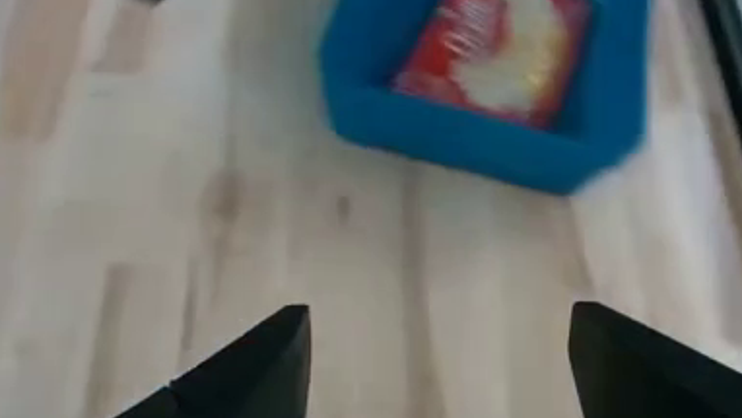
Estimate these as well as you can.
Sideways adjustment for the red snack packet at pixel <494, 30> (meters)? 0.055 right
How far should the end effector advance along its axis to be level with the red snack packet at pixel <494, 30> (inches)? 13.7
